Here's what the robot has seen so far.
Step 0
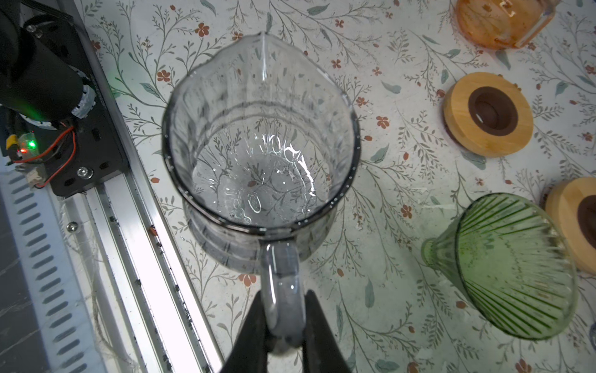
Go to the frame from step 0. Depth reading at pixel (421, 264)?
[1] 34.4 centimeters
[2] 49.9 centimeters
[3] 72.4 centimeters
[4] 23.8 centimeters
[4]

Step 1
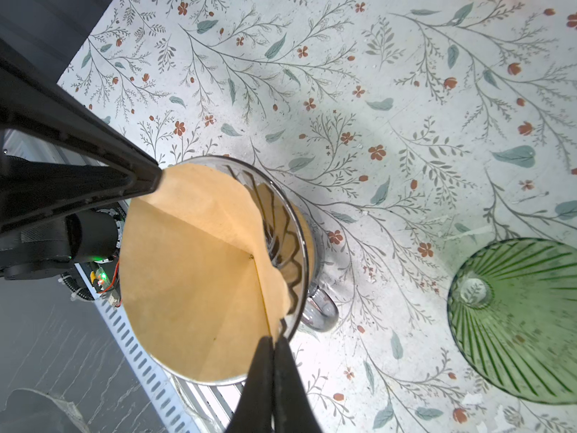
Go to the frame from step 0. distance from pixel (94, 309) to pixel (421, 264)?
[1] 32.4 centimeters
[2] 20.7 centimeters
[1]

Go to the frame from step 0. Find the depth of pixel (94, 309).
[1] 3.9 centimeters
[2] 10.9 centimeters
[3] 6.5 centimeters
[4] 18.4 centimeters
[4]

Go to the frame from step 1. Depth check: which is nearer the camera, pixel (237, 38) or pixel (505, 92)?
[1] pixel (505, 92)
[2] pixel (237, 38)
[1]

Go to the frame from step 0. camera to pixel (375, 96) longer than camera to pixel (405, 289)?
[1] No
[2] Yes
[2]

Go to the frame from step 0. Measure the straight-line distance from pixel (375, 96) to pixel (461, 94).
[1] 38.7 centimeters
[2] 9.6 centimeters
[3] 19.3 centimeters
[2]

